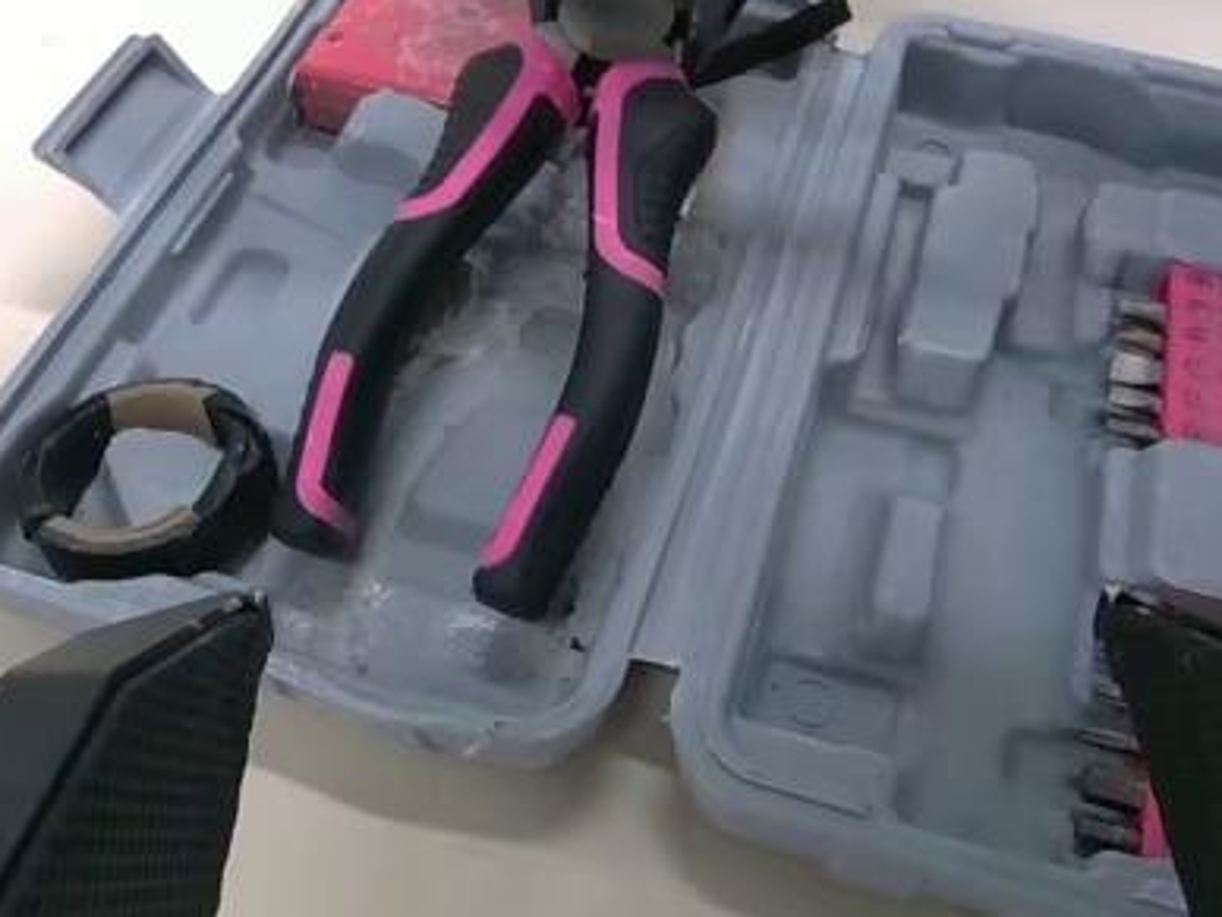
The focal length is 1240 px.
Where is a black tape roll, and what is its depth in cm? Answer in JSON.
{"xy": [193, 540], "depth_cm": 19.8}
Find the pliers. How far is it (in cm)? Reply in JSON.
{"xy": [599, 61], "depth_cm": 22.9}
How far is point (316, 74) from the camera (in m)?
0.255
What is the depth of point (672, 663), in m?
0.185
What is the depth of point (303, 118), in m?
0.263
